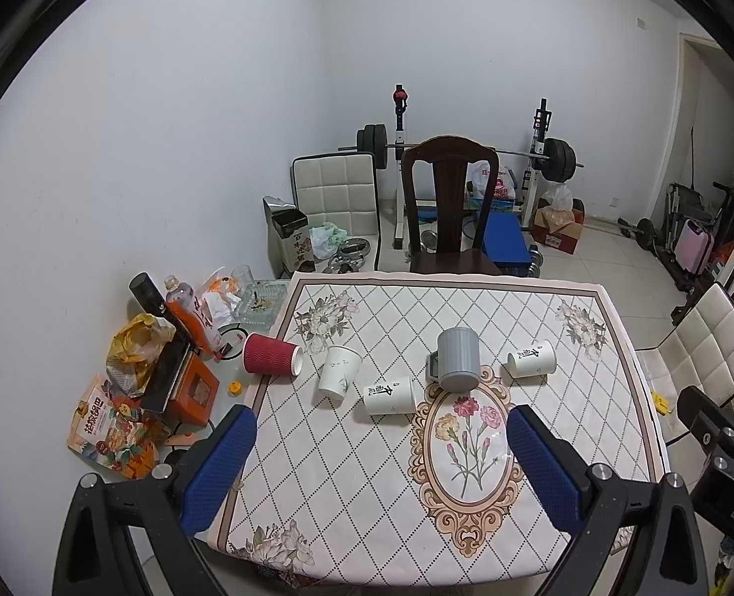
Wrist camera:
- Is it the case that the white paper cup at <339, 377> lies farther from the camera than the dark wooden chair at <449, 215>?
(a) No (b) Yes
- (a)
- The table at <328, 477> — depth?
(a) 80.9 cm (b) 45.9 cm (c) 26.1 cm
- (b)
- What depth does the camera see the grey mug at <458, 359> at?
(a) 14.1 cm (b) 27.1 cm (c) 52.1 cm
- (c)
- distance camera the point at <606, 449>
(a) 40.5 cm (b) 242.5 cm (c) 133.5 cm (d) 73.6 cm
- (a)
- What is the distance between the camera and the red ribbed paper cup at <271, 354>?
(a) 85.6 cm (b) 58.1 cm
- (b)
